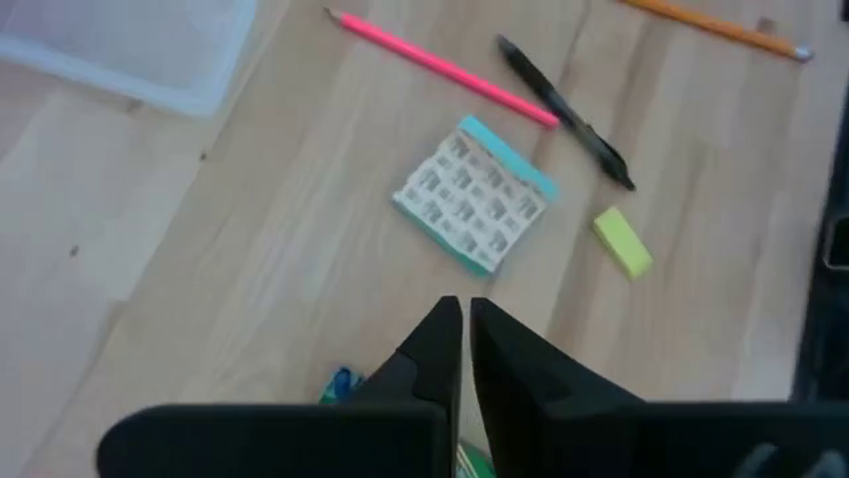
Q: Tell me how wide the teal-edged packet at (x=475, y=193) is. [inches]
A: Around 2.9 in.
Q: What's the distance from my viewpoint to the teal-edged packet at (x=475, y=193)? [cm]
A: Around 26.2 cm.
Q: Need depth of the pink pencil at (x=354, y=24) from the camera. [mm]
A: Around 277 mm.
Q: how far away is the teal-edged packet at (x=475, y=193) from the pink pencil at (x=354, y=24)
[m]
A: Around 0.136 m.
